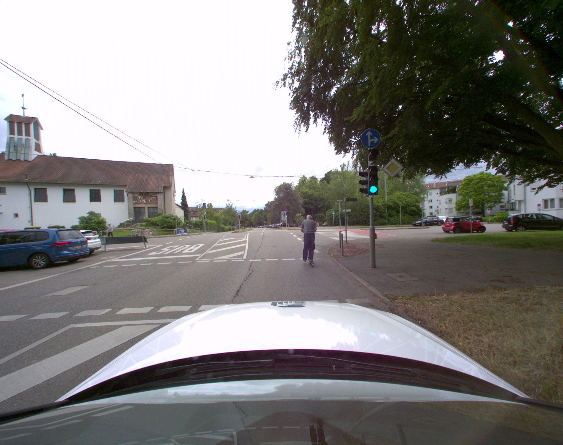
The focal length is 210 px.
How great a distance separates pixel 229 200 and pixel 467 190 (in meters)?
57.8

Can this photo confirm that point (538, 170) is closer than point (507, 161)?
Yes

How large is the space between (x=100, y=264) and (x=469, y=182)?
65.3 m

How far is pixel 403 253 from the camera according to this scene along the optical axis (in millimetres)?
8603

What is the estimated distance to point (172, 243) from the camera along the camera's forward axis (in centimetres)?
1642

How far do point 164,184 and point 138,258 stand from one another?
34890mm

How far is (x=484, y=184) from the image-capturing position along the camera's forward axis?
45.8 metres

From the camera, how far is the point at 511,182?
11.6 m

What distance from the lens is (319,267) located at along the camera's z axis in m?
7.03

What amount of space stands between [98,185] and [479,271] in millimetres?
48440

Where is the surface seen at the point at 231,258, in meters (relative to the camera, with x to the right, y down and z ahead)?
(-2.32, 1.57, 9.04)

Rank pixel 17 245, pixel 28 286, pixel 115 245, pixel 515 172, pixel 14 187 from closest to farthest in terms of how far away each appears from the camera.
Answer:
pixel 28 286
pixel 17 245
pixel 515 172
pixel 115 245
pixel 14 187

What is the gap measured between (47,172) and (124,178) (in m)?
10.5

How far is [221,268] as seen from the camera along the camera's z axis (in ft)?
23.0

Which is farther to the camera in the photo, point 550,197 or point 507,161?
point 550,197

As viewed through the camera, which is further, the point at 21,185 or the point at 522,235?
the point at 21,185

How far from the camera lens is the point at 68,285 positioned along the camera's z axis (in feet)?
18.6

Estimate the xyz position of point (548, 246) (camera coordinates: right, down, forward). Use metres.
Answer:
(9.73, 0.94, 7.79)

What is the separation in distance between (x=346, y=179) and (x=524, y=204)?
27284 millimetres

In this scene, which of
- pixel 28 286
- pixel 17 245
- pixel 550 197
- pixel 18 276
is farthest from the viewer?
pixel 550 197

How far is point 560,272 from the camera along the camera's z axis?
4.72 metres

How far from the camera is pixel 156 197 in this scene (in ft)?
124

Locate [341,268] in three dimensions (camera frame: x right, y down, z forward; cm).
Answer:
(186, 152, 694)
